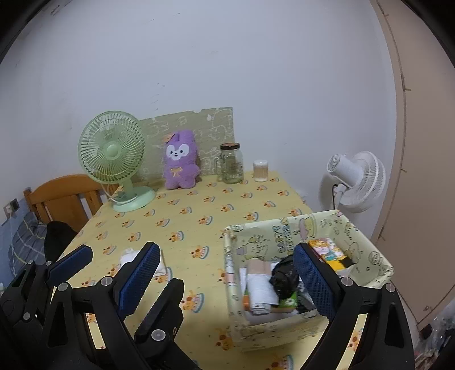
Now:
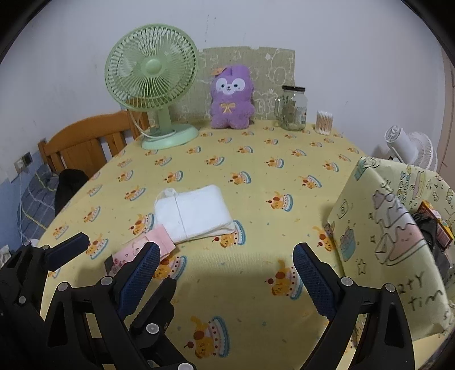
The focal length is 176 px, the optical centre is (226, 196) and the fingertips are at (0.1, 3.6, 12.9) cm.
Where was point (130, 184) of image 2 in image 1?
[106, 242]
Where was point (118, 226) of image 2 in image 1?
[100, 272]
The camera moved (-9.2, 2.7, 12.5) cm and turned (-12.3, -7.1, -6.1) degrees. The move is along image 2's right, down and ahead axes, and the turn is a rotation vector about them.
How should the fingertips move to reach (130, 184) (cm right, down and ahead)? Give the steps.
In image 1: (106, 242)
Lens distortion: too large to triangulate
Depth ≈ 29.6 cm
Right of the camera ≈ -18.1 cm
Down from the camera ≈ -2.1 cm
Offset = (right, down, depth) - fingertips = (-18.1, -2.1, 29.6) - (0.1, 3.6, 12.9) = (-18.2, -5.7, 16.7) cm
Between the fingers? no
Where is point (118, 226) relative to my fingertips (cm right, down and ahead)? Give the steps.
In image 1: (100, 272)
Lens distortion: too large to triangulate
Depth ≈ 21.0 cm
Right of the camera ≈ -15.1 cm
Down from the camera ≈ 4.3 cm
Offset = (right, down, depth) - fingertips = (-15.1, 4.3, 21.0) - (0.1, 3.6, 12.9) = (-15.2, 0.7, 8.1) cm
Between the fingers? no
